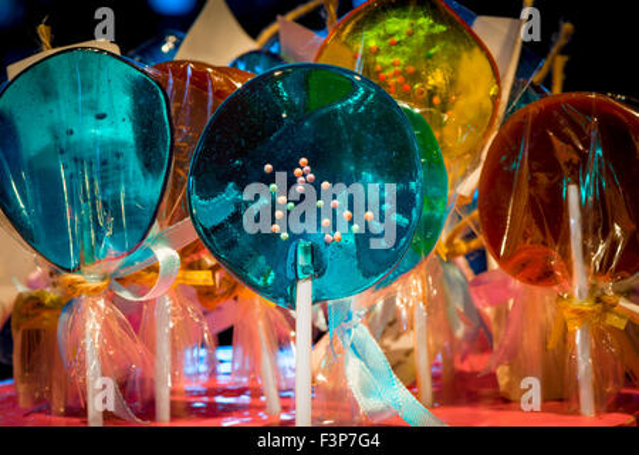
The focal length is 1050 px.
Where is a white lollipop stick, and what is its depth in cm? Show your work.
Location: (580, 295)
Opposite edges: (571, 184), (588, 414)
Apparent size = √((588 − 571)² + (414 − 184)²) = 231 px
Physical size ≈ 7.4 cm
Depth = focal length × physical size ÷ apparent size = 1050 × 7.4 ÷ 231 = 33.6 cm
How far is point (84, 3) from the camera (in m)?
0.477
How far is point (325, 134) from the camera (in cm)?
29.4
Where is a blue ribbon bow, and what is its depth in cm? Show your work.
Location: (372, 371)
Opposite edges: (328, 304), (412, 425)
Apparent size = √((412 − 328)² + (425 − 304)²) = 147 px
Physical size ≈ 4.4 cm
Depth = focal length × physical size ÷ apparent size = 1050 × 4.4 ÷ 147 = 31.4 cm
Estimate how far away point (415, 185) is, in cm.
29.3
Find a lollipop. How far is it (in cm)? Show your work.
Location: (306, 189)
Opposite edges: (300, 423), (311, 64)
Apparent size = √((311 − 300)² + (423 − 64)²) = 359 px
Physical size ≈ 10.0 cm
Depth = focal length × physical size ÷ apparent size = 1050 × 10.0 ÷ 359 = 29.2 cm
